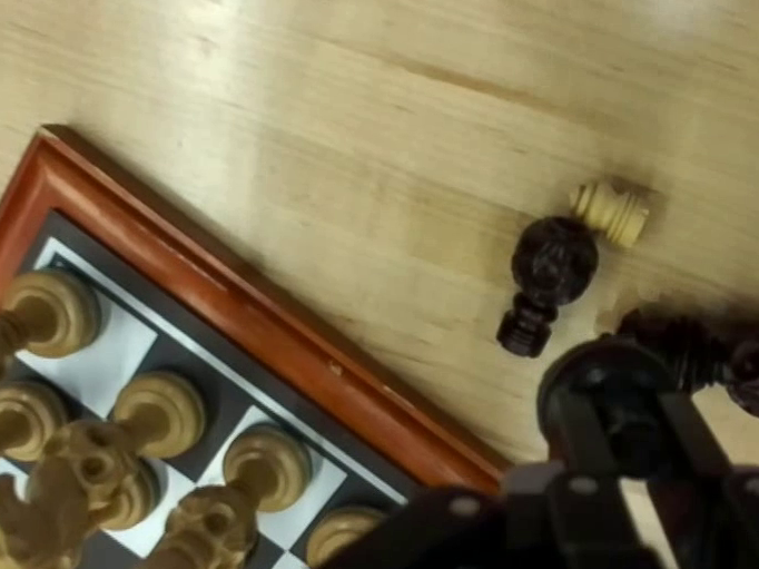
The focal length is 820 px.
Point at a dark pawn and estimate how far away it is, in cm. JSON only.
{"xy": [555, 252], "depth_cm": 24.4}
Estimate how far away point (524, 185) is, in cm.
26.3
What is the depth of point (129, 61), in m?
0.271
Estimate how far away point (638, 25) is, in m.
0.244
